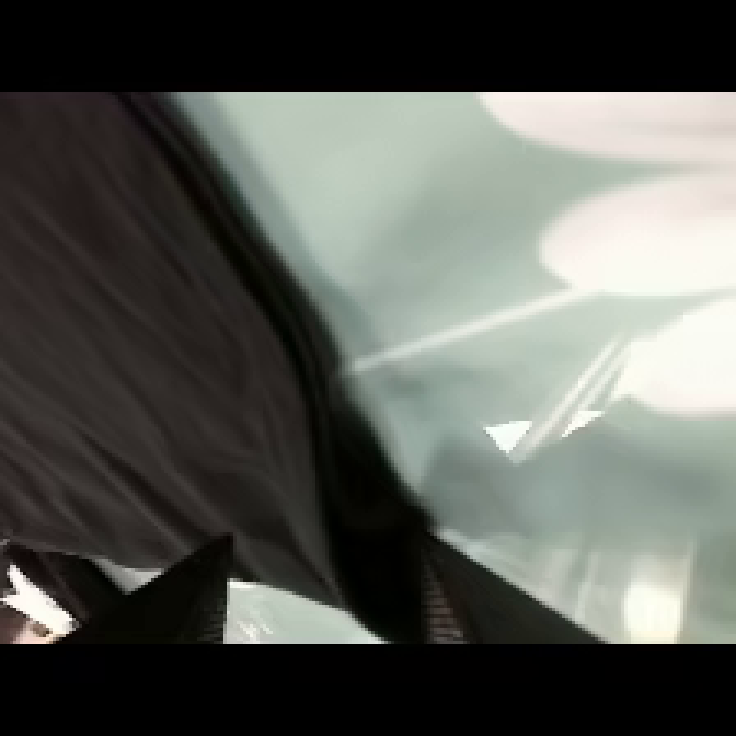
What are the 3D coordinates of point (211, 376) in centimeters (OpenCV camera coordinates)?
(-2.7, -0.8, 18.9)

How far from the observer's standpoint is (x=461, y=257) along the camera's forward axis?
12.2cm

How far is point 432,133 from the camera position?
109mm

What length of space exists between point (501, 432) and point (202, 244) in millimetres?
72

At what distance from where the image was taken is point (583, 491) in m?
0.142

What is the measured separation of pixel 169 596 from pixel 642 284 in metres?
0.104

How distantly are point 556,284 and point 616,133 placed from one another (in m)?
0.026

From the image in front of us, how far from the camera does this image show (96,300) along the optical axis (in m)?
0.199

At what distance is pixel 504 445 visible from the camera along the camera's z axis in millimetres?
147

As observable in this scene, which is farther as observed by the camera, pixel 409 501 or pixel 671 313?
pixel 409 501

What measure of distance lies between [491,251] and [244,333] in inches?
2.69

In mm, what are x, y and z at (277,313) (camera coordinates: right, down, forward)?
(-9, -20, 161)

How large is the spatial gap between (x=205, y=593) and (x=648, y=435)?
9.4 cm

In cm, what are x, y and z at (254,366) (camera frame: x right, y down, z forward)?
(-1.5, -1.0, 17.6)

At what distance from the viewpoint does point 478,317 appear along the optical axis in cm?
12.8

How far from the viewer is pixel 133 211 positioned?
165 mm

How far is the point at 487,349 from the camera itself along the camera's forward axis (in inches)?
5.19

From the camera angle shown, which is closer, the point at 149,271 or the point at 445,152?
the point at 445,152

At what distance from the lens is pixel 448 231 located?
11.9 cm

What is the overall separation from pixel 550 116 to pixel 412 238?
1.29 inches
